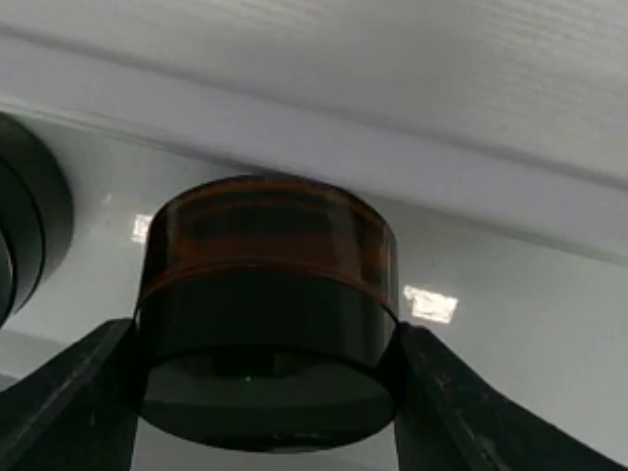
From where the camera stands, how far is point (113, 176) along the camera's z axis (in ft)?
0.587

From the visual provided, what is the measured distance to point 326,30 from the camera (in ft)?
0.553

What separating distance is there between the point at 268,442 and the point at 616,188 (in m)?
0.091

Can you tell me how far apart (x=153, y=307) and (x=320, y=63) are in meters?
0.067

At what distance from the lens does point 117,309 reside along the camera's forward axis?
0.190 metres

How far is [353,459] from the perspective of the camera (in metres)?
0.193

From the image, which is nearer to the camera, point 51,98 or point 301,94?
point 51,98

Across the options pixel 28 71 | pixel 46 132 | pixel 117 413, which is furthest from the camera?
pixel 46 132

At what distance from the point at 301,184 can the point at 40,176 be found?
0.197 feet

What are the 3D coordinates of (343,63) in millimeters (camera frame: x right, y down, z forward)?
(6, -36, 171)

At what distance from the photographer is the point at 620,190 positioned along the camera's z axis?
0.570 ft

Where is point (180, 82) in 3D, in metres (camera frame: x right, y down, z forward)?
(-0.028, -0.032, 0.173)

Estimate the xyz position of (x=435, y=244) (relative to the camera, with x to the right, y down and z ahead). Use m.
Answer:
(0.026, 0.002, 0.179)

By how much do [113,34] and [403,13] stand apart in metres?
0.061

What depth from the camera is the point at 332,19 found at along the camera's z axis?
0.168 m

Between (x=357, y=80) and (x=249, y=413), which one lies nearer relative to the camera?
(x=249, y=413)

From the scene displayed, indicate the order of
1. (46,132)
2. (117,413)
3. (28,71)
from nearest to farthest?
(117,413)
(28,71)
(46,132)

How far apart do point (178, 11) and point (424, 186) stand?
6.3 centimetres

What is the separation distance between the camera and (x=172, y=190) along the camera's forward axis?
180mm

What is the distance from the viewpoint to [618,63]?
16.6 cm

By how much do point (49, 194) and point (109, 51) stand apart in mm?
33

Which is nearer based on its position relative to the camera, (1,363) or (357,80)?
(357,80)

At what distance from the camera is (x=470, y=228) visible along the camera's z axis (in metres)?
0.176
